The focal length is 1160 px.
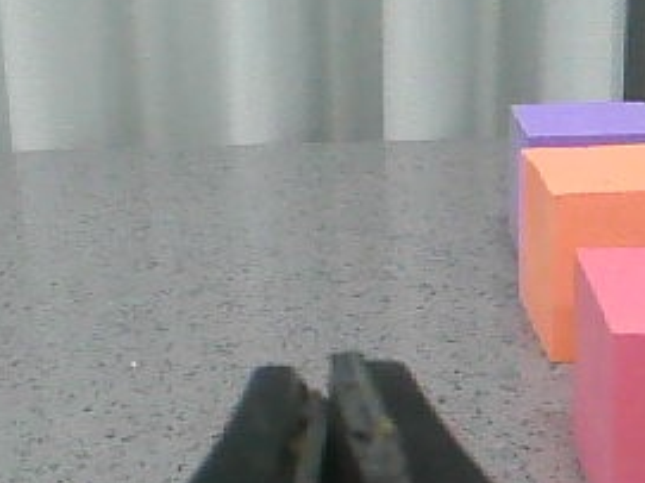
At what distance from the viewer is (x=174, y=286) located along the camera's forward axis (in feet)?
1.609

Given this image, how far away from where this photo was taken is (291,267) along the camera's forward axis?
50.7 centimetres

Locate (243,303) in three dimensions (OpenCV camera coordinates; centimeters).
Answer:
(-3.2, 2.5, 47.0)

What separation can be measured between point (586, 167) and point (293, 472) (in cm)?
33.7

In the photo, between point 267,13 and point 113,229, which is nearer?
point 113,229

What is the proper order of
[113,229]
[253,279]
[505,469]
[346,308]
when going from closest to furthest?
[505,469] < [346,308] < [253,279] < [113,229]

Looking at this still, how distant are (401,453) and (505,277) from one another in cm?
39.6

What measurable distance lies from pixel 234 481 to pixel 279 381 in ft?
0.067

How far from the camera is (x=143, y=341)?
43.8 centimetres

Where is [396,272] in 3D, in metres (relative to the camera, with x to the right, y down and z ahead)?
(0.032, 0.013, 0.499)

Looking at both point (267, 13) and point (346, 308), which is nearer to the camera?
point (346, 308)

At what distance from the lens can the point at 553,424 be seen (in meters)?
0.365

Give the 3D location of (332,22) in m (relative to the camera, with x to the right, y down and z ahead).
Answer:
(0.006, -0.139, 0.734)

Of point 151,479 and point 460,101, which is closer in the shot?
point 151,479

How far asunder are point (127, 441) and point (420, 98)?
1.301 ft

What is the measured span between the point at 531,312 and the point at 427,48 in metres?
0.305

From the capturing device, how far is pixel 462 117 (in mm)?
730

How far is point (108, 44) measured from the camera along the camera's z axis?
0.730 metres

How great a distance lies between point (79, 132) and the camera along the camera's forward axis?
73.6cm

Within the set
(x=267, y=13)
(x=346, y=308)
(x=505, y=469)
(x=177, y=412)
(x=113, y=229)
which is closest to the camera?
(x=505, y=469)

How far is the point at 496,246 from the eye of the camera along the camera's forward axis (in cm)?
52.3

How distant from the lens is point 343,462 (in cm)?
10.7

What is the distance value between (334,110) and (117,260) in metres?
0.265
